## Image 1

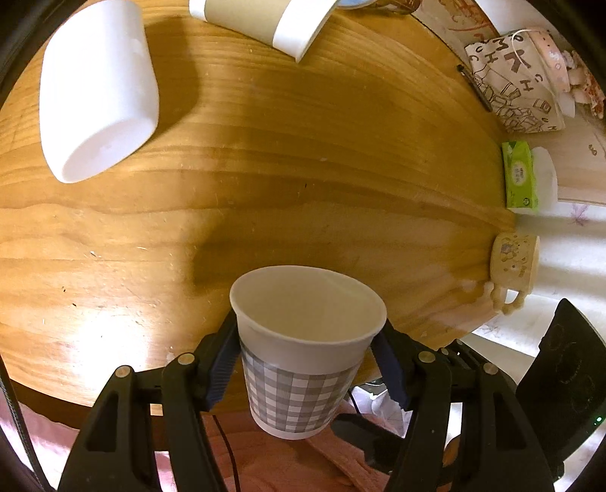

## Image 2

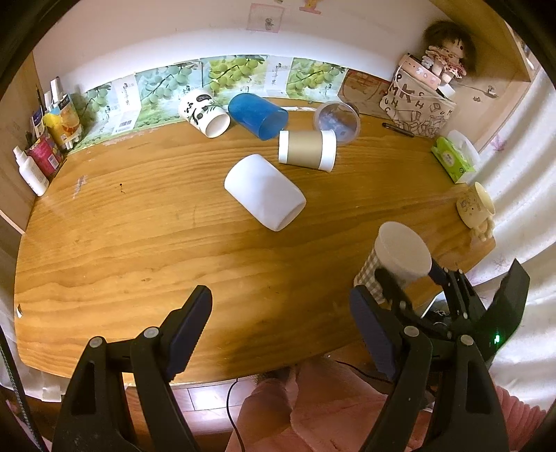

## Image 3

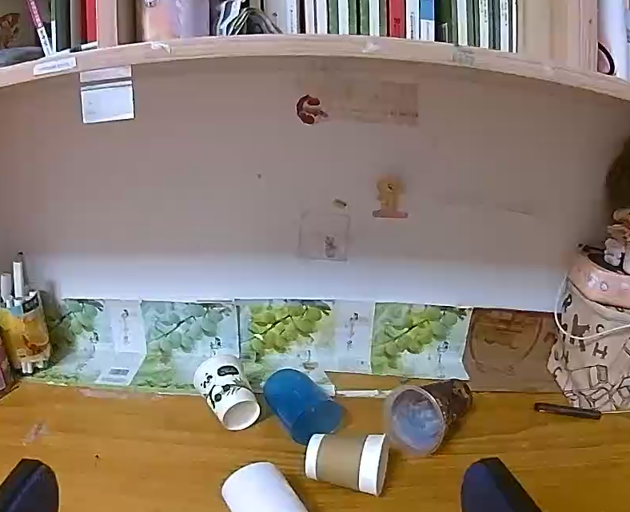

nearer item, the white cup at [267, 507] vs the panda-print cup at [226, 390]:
the white cup
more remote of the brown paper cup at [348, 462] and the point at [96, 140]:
the point at [96, 140]
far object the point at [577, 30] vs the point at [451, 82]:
the point at [451, 82]
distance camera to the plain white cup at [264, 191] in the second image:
24.3 cm
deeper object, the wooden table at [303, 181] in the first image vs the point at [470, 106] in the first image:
the point at [470, 106] in the first image
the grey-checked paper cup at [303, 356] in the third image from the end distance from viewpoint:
7.7 cm
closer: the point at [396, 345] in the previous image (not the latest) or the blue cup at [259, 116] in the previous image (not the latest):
the point at [396, 345] in the previous image (not the latest)
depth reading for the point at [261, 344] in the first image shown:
8.2 cm
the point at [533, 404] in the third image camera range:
67.7 cm
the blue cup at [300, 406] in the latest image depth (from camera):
58.8 cm
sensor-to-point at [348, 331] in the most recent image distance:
76.3 cm
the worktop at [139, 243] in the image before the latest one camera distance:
23.8 cm
